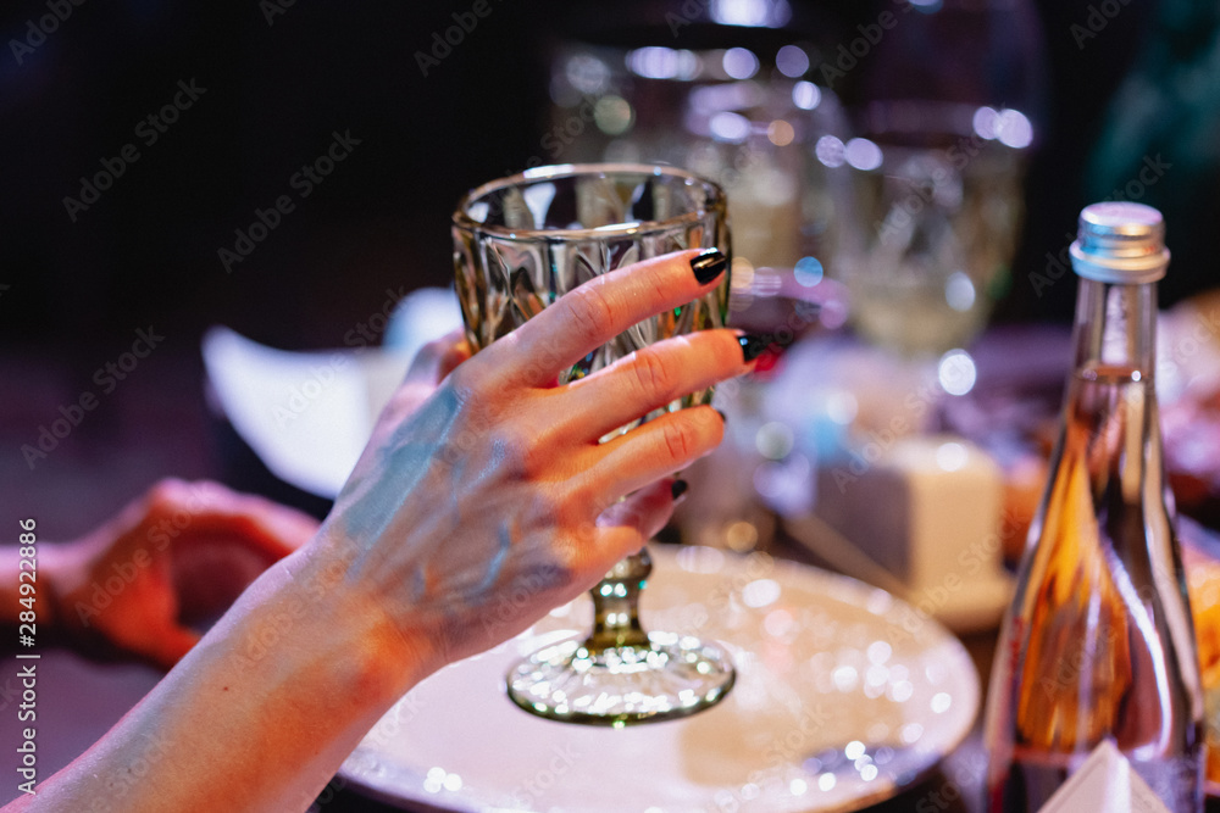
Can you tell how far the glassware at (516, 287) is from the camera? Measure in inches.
Approximately 21.1 inches
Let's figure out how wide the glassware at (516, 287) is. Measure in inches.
Approximately 2.9 inches
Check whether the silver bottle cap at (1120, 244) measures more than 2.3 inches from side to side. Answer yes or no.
No
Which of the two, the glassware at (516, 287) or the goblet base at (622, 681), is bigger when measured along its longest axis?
The glassware
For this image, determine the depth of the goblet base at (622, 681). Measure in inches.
Approximately 22.9 inches
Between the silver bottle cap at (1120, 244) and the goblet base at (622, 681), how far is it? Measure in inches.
Approximately 7.8 inches
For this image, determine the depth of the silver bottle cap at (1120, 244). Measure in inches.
Approximately 20.6 inches
